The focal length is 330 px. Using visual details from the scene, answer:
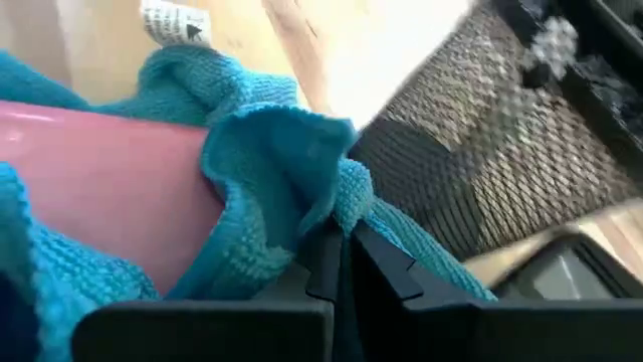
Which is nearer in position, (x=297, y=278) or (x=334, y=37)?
(x=297, y=278)

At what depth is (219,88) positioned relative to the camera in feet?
0.383

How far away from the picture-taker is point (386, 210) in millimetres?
109

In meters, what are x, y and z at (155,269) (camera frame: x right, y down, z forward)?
(-0.044, 0.024, 0.088)

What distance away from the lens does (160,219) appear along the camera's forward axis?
94mm

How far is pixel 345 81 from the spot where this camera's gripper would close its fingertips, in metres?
0.094

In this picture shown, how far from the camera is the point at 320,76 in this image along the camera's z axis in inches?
6.44

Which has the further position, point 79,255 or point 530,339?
point 79,255

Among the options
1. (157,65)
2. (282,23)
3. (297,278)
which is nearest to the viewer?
(297,278)

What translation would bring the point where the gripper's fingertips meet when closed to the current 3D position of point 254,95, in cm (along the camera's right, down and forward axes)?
(-3.4, -4.9, 0.7)

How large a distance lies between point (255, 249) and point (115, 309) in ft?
0.180

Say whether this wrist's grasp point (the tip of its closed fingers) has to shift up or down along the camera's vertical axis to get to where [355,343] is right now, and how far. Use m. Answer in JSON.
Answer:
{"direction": "down", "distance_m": 0.025}

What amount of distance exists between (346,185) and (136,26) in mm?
103

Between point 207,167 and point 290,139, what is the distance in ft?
0.090

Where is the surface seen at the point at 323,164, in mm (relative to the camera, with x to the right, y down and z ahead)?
(1, -5, 101)

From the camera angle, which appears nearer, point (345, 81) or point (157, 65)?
point (157, 65)

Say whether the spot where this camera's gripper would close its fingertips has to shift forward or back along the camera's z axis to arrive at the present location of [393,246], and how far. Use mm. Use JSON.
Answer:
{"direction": "back", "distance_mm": 26}

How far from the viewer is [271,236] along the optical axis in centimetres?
9.7

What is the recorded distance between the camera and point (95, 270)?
0.077 metres

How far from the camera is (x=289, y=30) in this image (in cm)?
17.0

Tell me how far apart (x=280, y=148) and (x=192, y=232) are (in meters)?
0.037

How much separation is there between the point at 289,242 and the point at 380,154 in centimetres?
6.5

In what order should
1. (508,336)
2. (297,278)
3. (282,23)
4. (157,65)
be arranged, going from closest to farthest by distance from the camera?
1. (508,336)
2. (297,278)
3. (157,65)
4. (282,23)

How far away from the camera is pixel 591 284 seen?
12.4 centimetres

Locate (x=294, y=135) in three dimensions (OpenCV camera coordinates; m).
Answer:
(-0.008, -0.014, 0.102)

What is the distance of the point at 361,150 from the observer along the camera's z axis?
145 mm

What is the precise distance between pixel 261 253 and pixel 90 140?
6.1 centimetres
